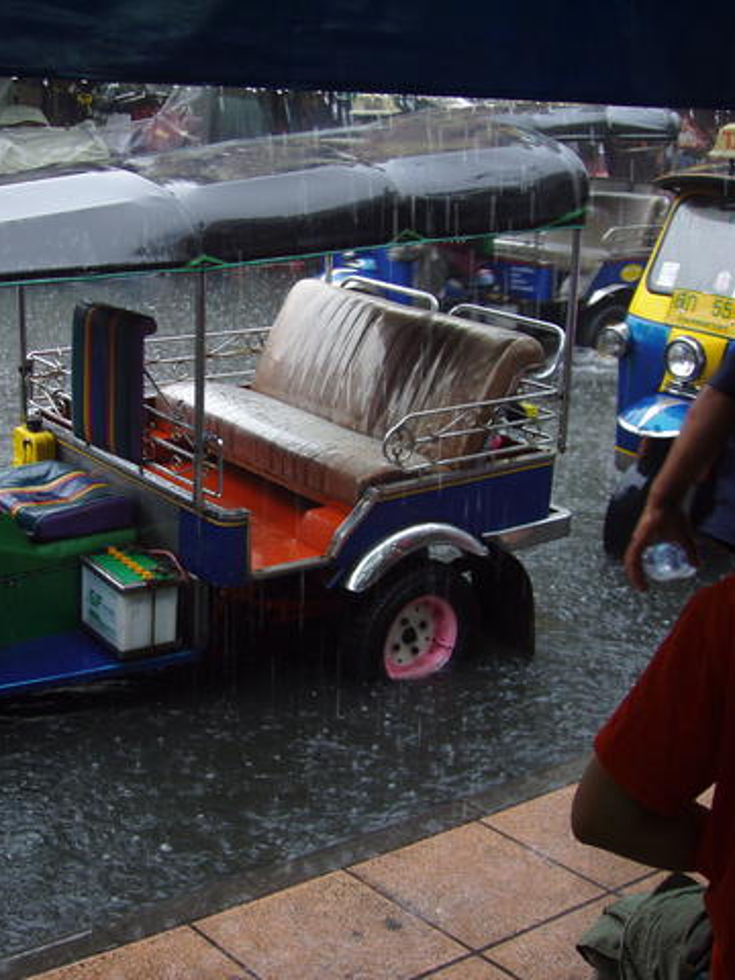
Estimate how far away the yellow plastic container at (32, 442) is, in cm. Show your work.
Endpoints: (34, 419), (34, 464)
Real size ≈ 21.2 cm
Apparent size = 464 − 419 = 45 px
Focal length ≈ 1320 px
Depth = focal length × real size ÷ apparent size = 1320 × 21.2 ÷ 45 = 621.9 cm
